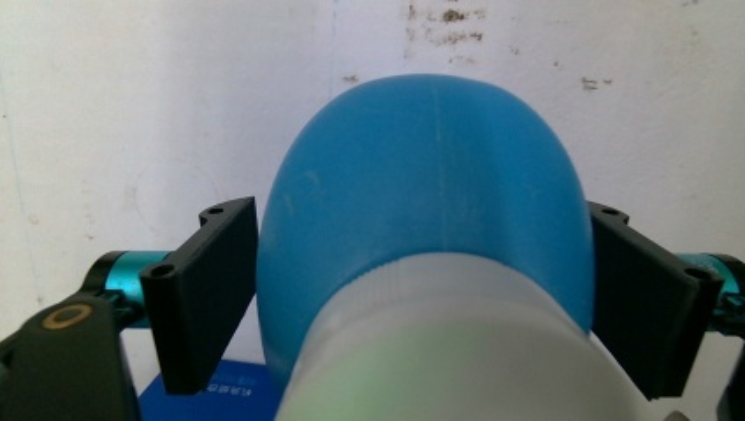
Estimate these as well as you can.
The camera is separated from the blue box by 0.226 m.
